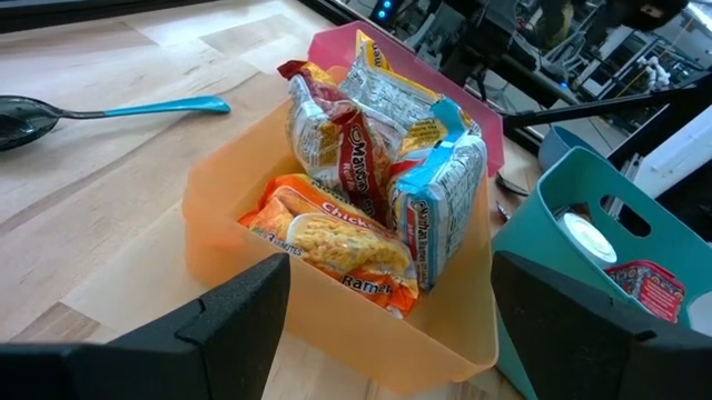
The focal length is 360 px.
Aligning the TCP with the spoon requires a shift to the left.
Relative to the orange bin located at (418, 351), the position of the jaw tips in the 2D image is higher.
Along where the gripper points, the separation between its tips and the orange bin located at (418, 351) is 5.3 cm.
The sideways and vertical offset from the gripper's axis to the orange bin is 2.1 cm to the right and 8.1 cm down.
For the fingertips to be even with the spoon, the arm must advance 12.5 cm.
